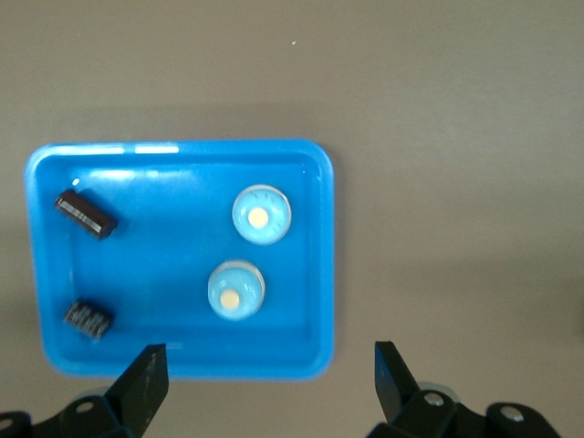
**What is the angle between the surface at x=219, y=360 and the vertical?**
21°

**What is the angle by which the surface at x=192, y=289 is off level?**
1°

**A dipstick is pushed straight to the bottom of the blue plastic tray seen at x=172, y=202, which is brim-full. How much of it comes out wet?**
31 millimetres

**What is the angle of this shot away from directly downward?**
8°

